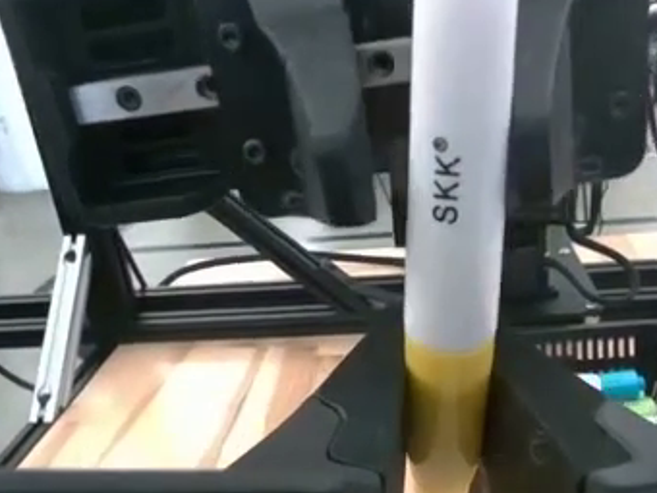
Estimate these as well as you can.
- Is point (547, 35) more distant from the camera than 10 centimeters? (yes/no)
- No
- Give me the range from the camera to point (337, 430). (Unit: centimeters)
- 6.7 centimeters
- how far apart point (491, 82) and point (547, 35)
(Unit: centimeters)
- 2.3 centimeters
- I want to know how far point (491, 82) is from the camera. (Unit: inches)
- 2.7 inches
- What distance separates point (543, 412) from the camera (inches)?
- 2.8 inches
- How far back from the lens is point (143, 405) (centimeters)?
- 48.7 centimeters
